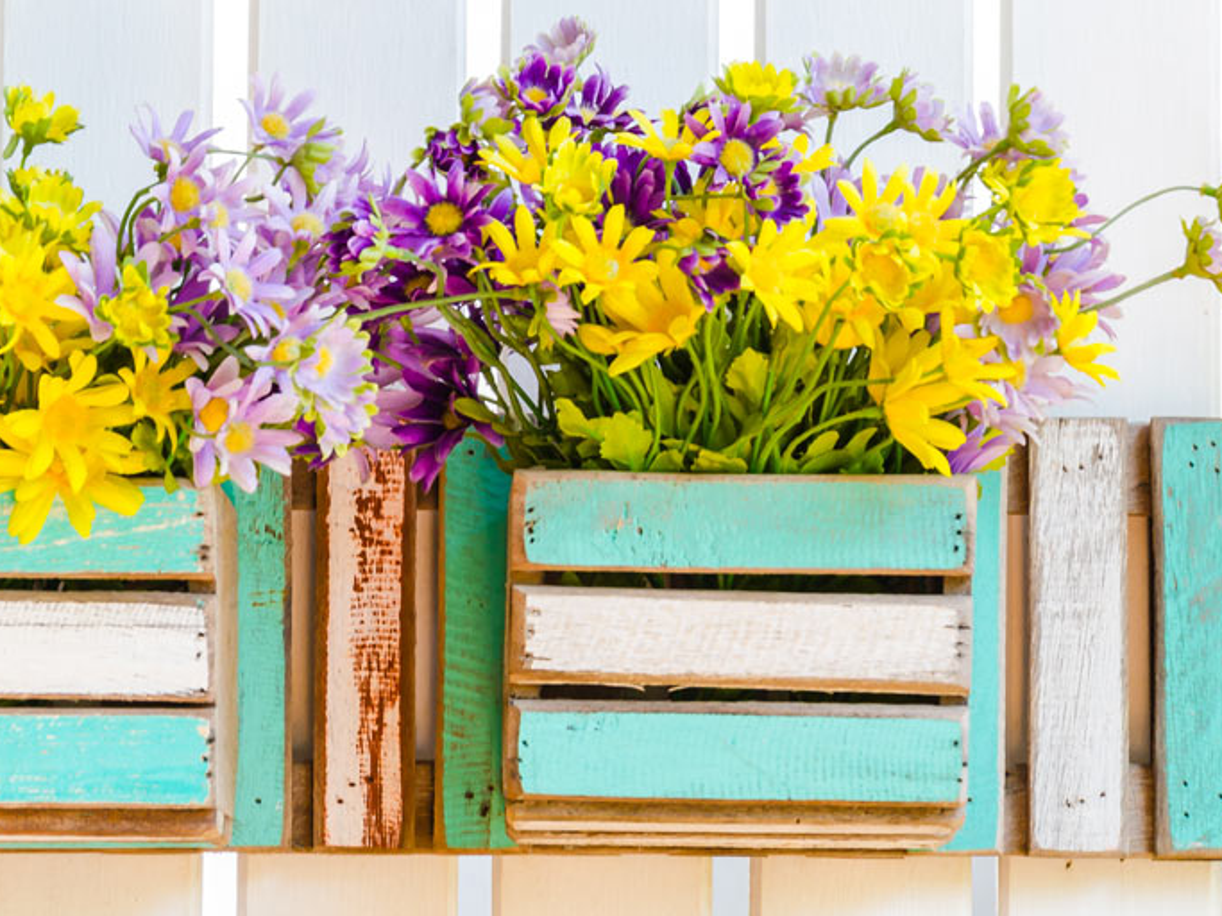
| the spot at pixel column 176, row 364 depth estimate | 87.6cm |
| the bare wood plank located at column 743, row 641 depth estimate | 90.2cm |
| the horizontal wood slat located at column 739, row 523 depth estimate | 90.2cm |
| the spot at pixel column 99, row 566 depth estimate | 89.6cm |
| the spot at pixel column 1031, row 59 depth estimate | 105.2cm |
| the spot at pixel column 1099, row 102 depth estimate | 105.0cm |
